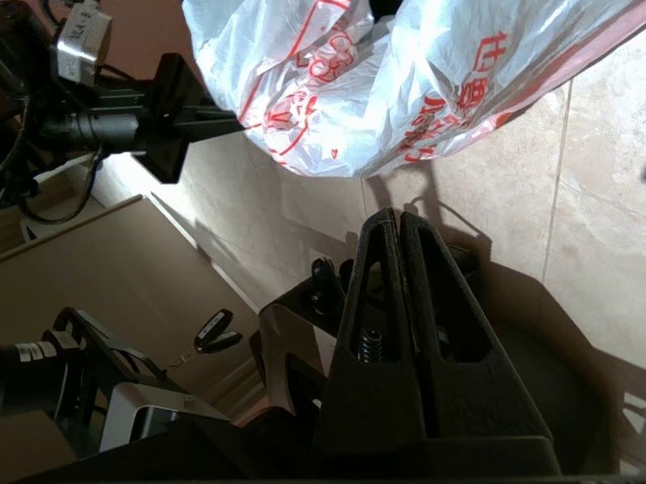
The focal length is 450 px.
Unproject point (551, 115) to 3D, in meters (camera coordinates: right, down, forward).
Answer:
(0.235, -0.131, 0.437)

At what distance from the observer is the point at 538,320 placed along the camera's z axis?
23.01 inches

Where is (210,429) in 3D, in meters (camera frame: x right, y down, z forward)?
(-0.115, 0.193, 0.465)

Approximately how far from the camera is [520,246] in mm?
548

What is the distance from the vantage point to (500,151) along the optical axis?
50.2cm

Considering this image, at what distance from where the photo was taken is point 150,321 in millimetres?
1312

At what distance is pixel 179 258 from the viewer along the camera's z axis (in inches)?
56.51

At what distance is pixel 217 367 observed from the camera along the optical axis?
1.199 meters

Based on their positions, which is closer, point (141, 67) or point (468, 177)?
point (468, 177)

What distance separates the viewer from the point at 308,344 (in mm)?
552

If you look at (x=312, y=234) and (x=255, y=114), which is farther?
(x=312, y=234)

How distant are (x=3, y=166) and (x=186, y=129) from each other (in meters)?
0.163

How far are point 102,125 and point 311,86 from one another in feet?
0.773

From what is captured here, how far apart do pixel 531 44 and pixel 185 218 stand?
1.286m

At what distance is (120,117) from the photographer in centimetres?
42.4

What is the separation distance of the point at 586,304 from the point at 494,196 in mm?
175

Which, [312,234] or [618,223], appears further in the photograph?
[312,234]
